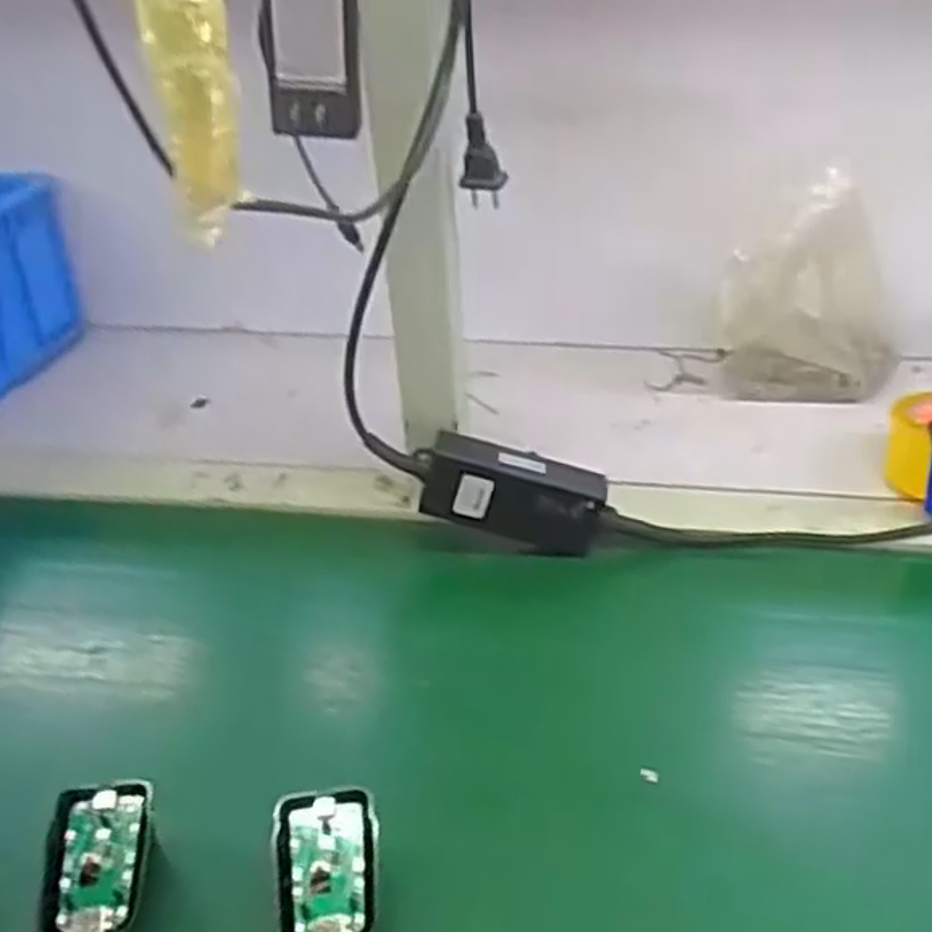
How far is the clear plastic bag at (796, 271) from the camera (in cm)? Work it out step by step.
Endpoints: (829, 167), (829, 404)
Real size ≈ 19.1 cm
Apparent size = 404 - 167 = 237 px
Focal length ≈ 1000 px
Depth = focal length * real size / apparent size = 1000 * 19.1 / 237 = 80.6 cm
